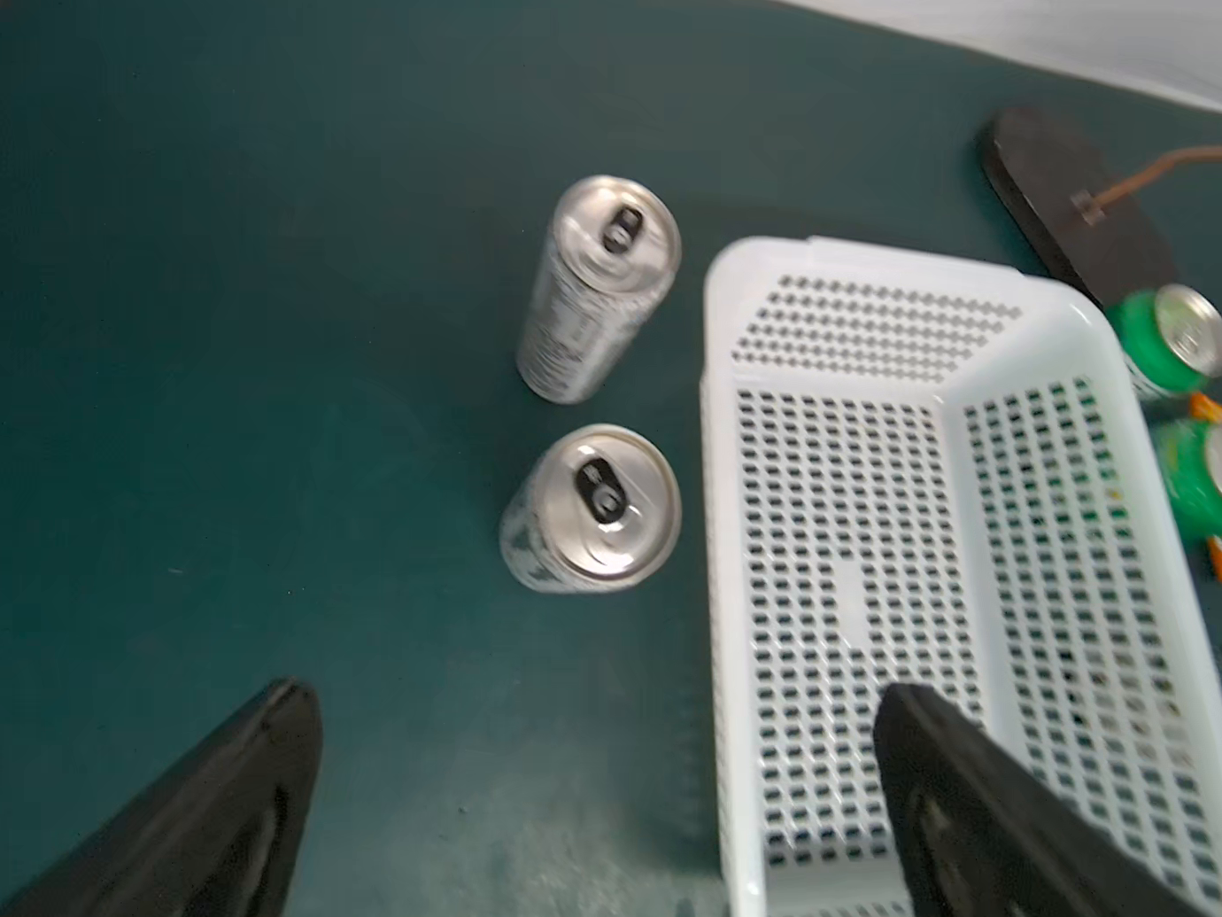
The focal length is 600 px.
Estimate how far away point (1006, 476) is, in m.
0.384
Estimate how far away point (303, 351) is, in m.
0.341
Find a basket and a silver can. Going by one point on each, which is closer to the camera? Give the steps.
Basket: pixel (940, 524), depth ≈ 40.1 cm
Silver can: pixel (592, 514), depth ≈ 21.7 cm
Depths: 21.7 < 40.1
Closer: silver can
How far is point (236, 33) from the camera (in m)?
0.387
